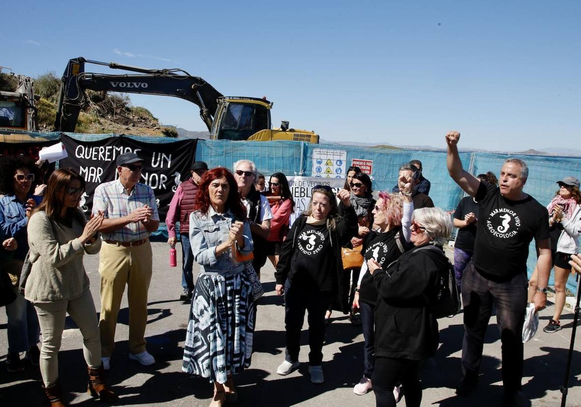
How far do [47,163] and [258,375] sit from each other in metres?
3.77

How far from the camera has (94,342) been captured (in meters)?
3.35

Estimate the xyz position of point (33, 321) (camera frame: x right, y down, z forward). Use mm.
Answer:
(-2416, 1107, 3941)

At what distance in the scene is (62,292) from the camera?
311 cm

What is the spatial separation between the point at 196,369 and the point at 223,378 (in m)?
0.22

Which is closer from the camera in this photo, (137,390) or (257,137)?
(137,390)

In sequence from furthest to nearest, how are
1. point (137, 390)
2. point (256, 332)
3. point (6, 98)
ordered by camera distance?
point (6, 98) > point (256, 332) > point (137, 390)

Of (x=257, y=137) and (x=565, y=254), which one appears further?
(x=257, y=137)

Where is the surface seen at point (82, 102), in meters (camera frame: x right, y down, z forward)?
(-6.29, -3.03, 12.67)

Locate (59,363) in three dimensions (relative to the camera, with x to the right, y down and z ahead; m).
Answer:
(-2.18, 1.51, 3.97)

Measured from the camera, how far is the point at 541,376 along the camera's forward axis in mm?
4227

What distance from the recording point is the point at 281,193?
5.44 metres

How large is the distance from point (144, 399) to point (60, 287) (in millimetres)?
1184

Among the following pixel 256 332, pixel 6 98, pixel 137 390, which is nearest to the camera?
pixel 137 390

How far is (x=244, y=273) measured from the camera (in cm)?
348

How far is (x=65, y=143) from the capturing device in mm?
9469

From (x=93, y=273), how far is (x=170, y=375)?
3.54 m

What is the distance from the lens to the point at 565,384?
11.0 ft

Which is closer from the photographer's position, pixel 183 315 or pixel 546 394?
pixel 546 394

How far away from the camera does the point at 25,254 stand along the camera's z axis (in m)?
3.79

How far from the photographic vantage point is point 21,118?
12062 millimetres

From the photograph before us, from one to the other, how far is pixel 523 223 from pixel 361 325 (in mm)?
2563

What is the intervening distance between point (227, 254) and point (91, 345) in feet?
4.29
